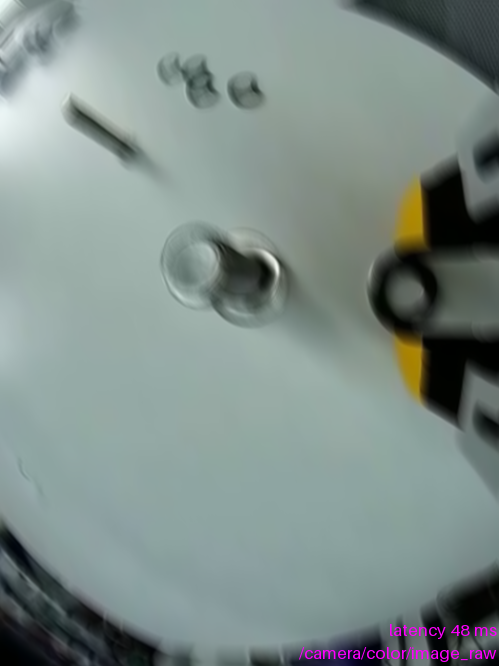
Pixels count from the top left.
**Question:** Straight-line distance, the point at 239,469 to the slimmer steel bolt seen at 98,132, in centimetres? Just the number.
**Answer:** 20.9

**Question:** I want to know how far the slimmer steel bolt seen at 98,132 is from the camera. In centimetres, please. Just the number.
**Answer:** 10.7

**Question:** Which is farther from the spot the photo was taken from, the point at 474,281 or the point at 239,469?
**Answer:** point at 239,469

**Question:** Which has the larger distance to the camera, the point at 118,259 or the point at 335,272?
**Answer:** point at 118,259

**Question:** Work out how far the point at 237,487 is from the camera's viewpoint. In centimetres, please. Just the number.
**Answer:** 15.2

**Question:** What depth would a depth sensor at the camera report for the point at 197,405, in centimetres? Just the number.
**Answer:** 14.9

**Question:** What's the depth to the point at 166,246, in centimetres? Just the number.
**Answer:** 14.0

